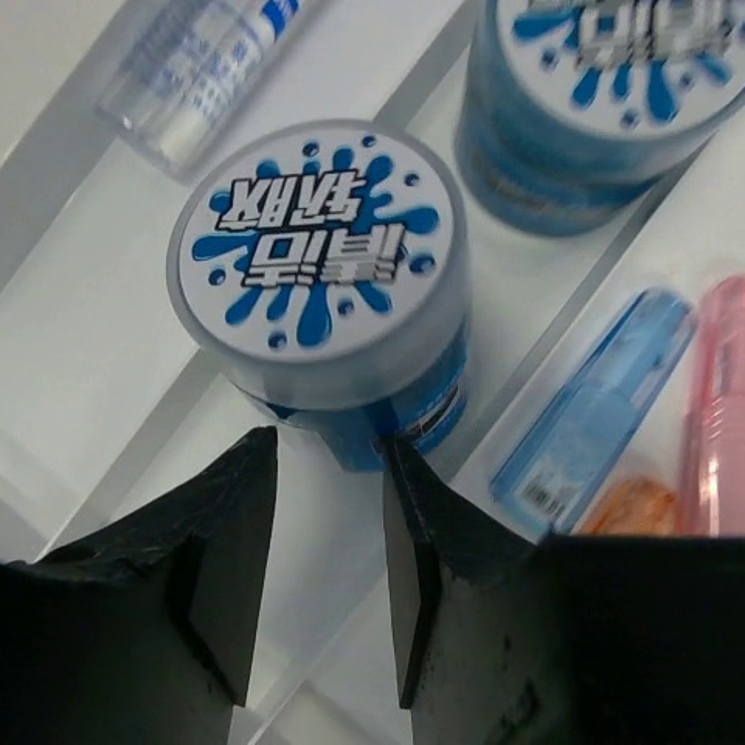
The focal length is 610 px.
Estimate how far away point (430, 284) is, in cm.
10.8
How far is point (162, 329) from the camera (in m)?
0.204
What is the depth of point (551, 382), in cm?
19.2
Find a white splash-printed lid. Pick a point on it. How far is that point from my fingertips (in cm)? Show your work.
Where the fingertips would meet: pixel (325, 446), depth ≈ 14.9 cm
White splash-printed lid: pixel (317, 256), depth ≈ 11.3 cm
Forward = object depth − fingertip depth = 11.3 − 14.9 = -3.6 cm
Right of the fingertips ≈ 0.0 cm
Down from the fingertips ≈ -3.9 cm
Total distance = √(forward² + right² + down²) = √((-3.6)² + 0.0² + (-3.9)²) = 5.3 cm
